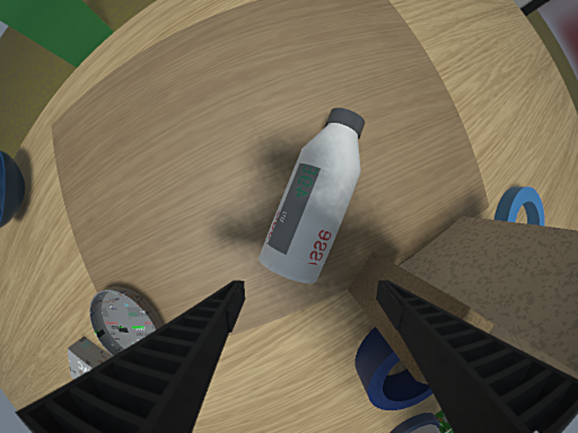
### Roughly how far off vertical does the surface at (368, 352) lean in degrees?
0 deg.

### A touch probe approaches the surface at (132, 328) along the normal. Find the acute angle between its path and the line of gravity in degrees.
0 deg.

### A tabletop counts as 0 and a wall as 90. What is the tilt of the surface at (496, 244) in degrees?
90 deg.

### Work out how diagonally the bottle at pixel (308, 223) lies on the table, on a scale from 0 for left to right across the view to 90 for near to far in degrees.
68 deg.

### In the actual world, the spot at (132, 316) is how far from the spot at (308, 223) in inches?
9 in.

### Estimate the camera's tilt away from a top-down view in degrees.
4 deg.

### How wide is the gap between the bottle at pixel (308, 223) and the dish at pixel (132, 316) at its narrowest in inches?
5 in.

